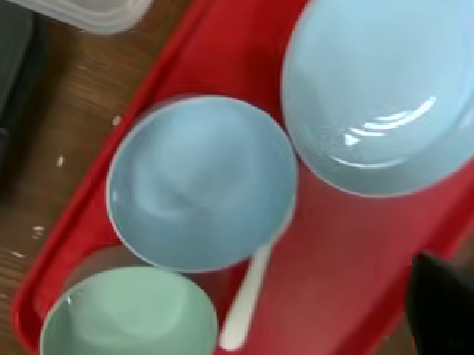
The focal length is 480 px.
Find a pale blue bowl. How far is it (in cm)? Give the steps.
Pixel: (201, 185)
Edge pixels: (107, 184), (297, 184)
Size in the image = 297 - 107 = 190 px
Real size ≈ 12.3 cm
Depth = focal length · real size / size in the image = 480 · 12.3 / 190 = 31.1 cm
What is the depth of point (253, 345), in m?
0.402
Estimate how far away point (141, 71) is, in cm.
31.1
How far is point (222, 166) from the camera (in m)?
0.335
